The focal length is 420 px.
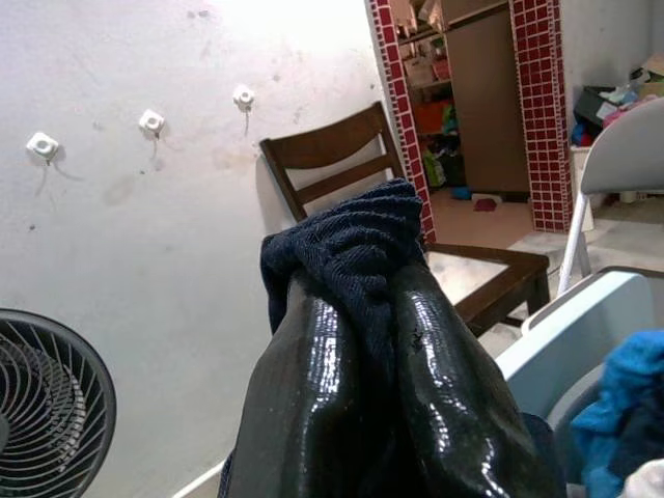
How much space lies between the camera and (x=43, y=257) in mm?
863

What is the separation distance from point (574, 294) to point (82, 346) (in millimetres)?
580

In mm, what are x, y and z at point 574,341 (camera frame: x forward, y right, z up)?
(430, 246, -96)

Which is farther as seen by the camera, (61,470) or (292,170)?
(292,170)

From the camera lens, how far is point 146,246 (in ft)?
3.190

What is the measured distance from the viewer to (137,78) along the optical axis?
91.7 centimetres

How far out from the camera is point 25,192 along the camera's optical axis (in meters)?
0.834

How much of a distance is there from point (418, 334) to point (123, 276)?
1.021 meters

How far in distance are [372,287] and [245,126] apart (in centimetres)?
107.4

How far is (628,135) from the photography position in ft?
2.743

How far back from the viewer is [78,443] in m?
0.502

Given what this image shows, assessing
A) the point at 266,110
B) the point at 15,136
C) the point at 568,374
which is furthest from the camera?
the point at 266,110

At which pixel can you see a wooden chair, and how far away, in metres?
[353,175], 1.242 metres

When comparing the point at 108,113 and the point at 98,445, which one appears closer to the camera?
the point at 98,445

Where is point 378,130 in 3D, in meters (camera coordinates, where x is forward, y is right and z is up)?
(1.279, 0.128, 0.362)

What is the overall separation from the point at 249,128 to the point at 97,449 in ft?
2.611

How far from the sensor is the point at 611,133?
86.0 centimetres

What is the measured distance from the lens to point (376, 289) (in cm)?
6.9

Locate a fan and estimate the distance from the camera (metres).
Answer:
[52,406], 0.489 metres
